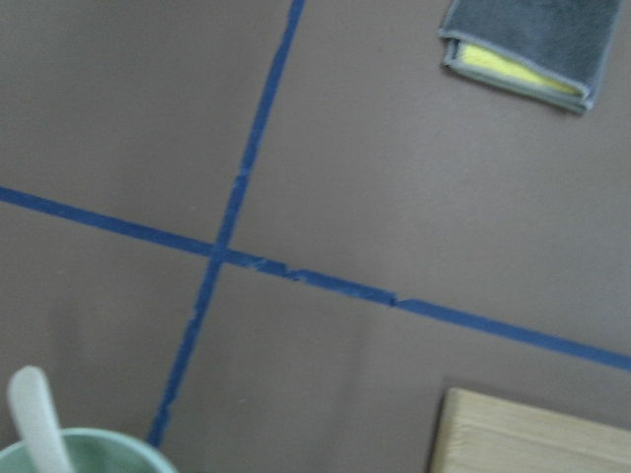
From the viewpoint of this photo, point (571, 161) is 0.349 m away.
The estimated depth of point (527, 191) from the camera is 0.342 m.
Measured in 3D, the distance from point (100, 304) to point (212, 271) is 0.078 m.
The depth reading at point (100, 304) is 0.311 m.
